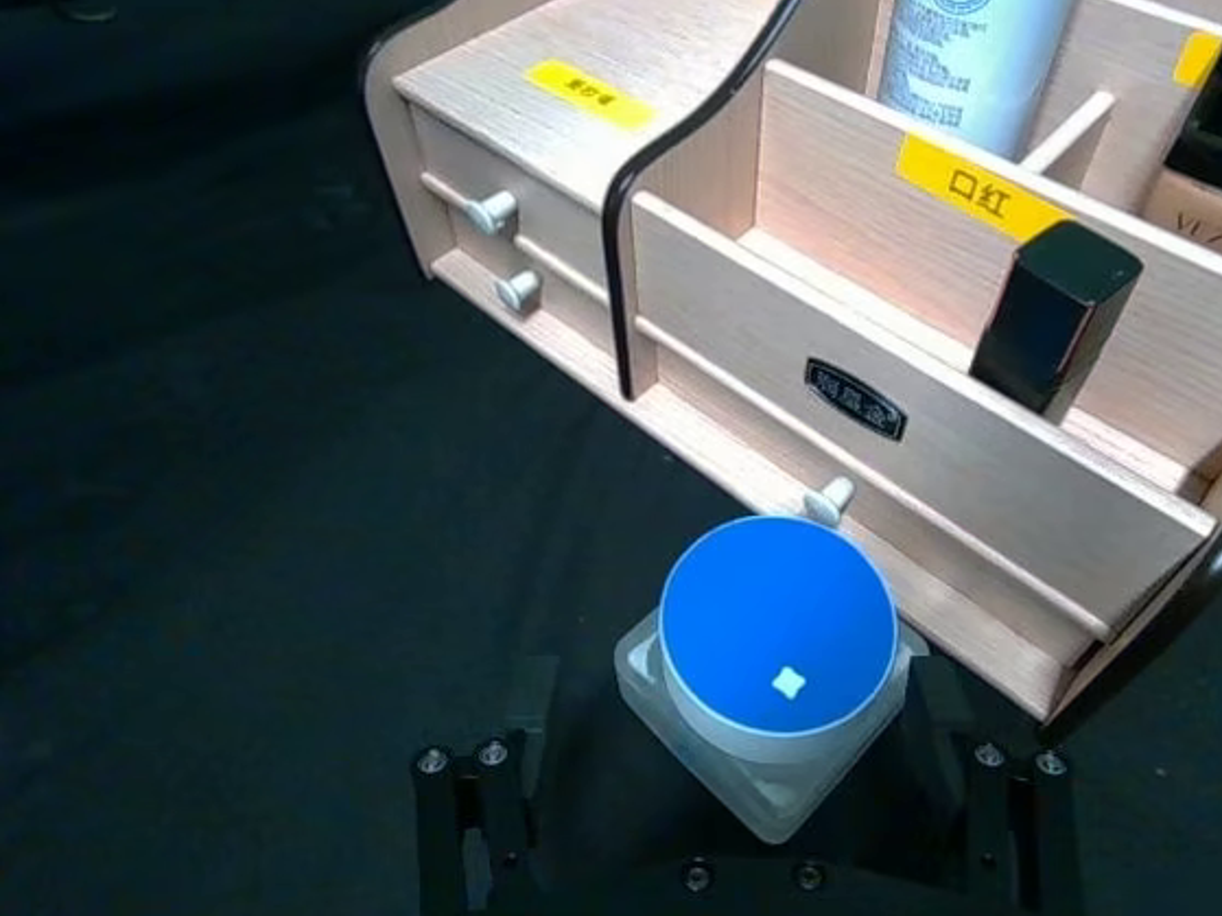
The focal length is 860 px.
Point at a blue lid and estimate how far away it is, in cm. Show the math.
Pixel: (779, 624)
Opposite edges: (661, 613), (894, 639)
Apparent span = sqrt((894 - 661)^2 + (639 - 613)^2) = 234 px
Physical span ≈ 5.2 cm
Depth = focal length * physical span / apparent span = 860 * 5.2 / 234 = 19.1 cm
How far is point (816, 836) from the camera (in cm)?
21.8
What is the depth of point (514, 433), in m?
0.294
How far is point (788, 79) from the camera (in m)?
0.243
